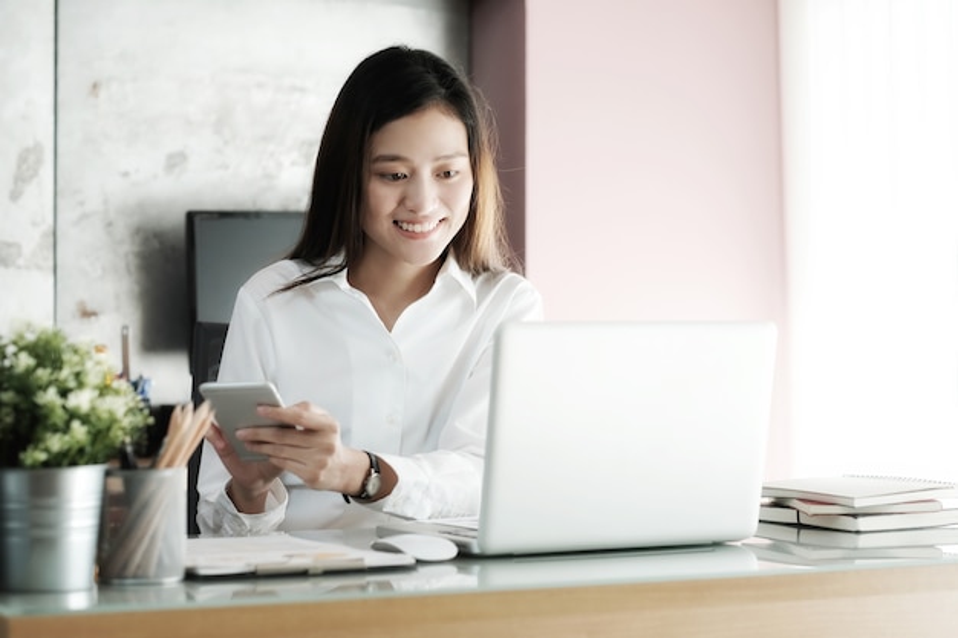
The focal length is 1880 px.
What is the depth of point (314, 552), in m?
1.633
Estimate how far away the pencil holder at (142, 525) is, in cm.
154.1
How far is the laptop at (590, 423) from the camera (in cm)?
176.2
